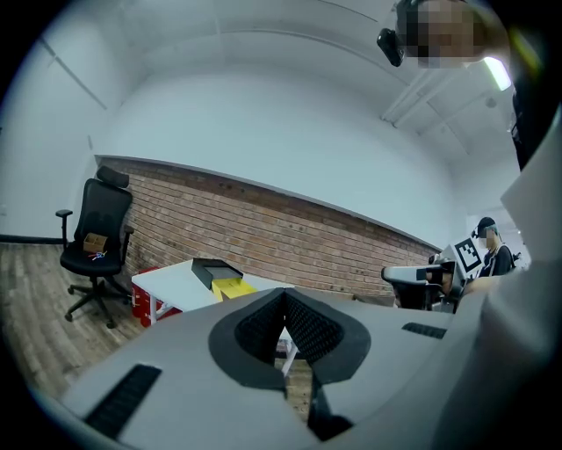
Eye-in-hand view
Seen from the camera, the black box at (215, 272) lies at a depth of 66 centimeters.
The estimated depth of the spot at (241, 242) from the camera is 99 centimeters.
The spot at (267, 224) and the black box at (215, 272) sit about 51 centimeters from each other.
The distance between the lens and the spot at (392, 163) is 105 centimeters.
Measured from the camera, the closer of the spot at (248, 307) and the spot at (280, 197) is the spot at (248, 307).
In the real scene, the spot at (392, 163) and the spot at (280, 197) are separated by 120 centimeters, point to point.
